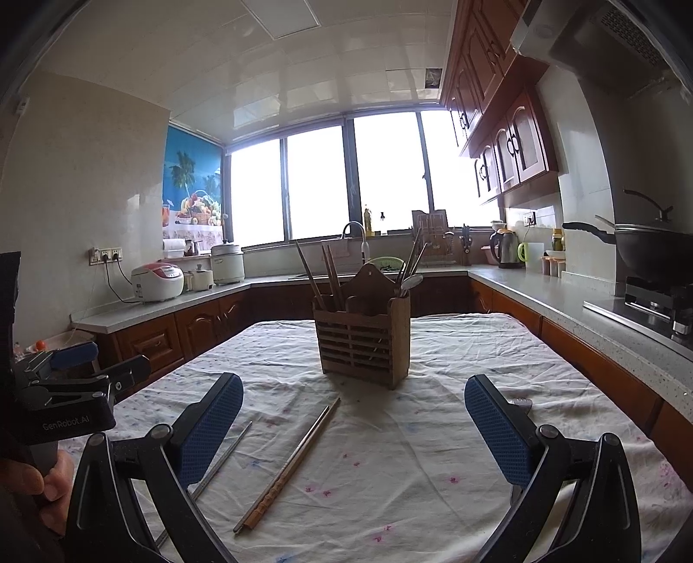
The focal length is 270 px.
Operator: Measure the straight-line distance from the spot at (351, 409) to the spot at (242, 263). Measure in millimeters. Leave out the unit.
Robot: 1871
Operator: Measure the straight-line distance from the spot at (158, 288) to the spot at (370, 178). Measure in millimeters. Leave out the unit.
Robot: 1901
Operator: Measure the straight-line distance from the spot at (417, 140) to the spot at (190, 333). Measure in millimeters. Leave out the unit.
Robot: 2329
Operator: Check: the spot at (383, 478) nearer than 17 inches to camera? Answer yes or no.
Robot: Yes.
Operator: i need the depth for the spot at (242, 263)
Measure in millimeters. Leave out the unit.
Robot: 1950
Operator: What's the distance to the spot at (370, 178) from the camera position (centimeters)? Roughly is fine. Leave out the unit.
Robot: 222
